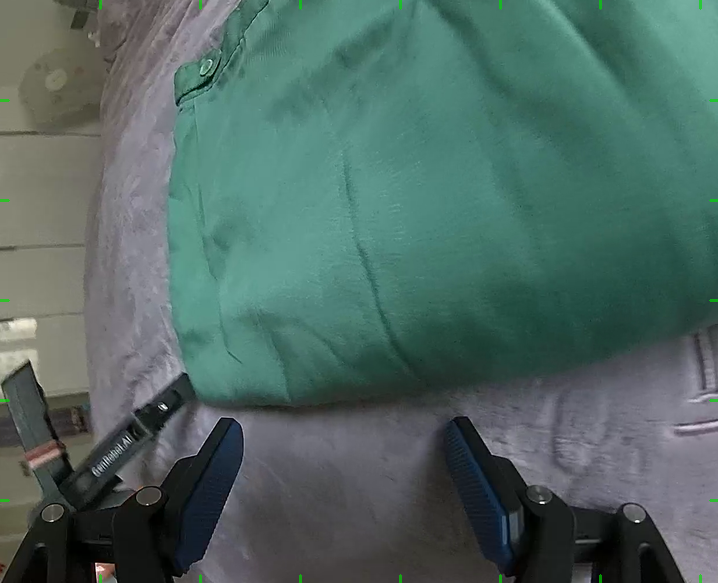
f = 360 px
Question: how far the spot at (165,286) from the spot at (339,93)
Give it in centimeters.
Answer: roughly 24.7 centimetres

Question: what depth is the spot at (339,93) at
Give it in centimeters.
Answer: Roughly 13.2 centimetres.

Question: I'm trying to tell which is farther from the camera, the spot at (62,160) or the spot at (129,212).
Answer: The spot at (62,160) is further.

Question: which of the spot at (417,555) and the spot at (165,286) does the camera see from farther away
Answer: The farther one is the spot at (165,286).

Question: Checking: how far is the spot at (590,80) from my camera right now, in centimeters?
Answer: About 5.6 centimetres.

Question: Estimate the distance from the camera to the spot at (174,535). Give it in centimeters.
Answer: Roughly 5.4 centimetres from the viewpoint.

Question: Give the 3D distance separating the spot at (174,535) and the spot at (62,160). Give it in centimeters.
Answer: They're about 207.7 centimetres apart.

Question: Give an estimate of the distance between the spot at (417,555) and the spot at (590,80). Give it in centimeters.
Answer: It's about 17.1 centimetres.

